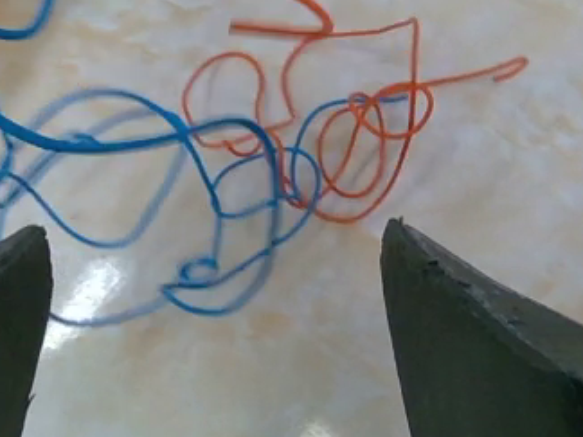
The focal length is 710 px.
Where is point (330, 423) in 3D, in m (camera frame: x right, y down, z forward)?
(0.013, 0.071, 0.257)

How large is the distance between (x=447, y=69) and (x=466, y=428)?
0.221m

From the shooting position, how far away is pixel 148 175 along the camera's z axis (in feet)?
0.992

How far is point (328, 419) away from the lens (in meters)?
0.258

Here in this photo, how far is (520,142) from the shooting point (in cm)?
28.5

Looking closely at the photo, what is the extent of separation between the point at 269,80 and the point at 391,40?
0.057 metres

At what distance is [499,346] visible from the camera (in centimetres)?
9.2

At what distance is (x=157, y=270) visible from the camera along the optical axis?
28.6cm

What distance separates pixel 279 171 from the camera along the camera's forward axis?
29.4 centimetres

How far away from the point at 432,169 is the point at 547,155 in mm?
44

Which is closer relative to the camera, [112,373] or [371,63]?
[112,373]

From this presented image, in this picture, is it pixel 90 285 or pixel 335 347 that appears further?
pixel 90 285

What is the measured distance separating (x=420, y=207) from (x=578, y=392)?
209mm

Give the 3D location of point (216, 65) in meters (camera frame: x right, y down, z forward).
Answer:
(-0.034, -0.070, 0.317)

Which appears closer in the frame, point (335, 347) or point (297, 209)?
point (335, 347)

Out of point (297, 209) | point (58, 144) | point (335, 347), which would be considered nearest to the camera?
point (335, 347)

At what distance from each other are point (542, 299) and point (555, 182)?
4.6cm

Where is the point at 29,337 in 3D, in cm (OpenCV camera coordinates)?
(-4.8, 2.2, 12.9)

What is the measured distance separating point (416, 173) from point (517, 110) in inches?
1.93

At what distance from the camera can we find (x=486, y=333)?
9.6 centimetres

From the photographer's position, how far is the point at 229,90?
312mm

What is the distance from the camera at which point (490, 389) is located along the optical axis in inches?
3.76

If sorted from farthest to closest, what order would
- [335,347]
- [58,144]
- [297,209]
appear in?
[58,144] → [297,209] → [335,347]
